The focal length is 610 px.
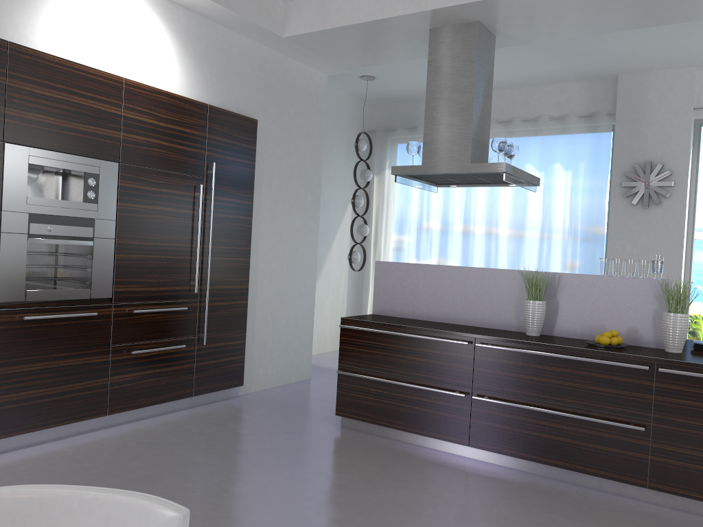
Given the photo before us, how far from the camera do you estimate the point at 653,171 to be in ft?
21.3

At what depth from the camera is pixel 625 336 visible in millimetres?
4032

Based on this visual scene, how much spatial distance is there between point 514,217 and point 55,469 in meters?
5.64

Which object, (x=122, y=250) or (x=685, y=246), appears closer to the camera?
(x=122, y=250)

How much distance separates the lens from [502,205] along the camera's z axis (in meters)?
7.54

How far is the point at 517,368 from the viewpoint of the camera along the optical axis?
3.95m

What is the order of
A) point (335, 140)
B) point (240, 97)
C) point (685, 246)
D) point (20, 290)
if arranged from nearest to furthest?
point (20, 290) < point (240, 97) < point (685, 246) < point (335, 140)

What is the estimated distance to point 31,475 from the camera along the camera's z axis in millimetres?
3439

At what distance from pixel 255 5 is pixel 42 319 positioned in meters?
2.96

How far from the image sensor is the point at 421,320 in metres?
4.79

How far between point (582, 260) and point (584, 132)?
149 centimetres

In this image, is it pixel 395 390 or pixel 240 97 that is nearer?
pixel 395 390

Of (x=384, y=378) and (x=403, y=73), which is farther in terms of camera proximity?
(x=403, y=73)

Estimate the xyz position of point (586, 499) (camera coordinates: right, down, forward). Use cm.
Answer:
(137, 138, 355)

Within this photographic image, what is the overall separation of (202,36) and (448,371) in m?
3.28

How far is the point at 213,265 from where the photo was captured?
5.11m

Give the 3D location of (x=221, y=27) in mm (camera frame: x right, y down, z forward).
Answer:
(-1091, -1984, 5107)

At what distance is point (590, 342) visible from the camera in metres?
3.91

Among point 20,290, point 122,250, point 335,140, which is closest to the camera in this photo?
point 20,290

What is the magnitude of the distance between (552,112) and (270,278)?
4.01 m

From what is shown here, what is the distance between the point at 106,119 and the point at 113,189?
0.48 m

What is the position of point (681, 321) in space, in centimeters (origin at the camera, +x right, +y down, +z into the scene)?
(201, 35, 371)

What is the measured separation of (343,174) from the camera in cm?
829
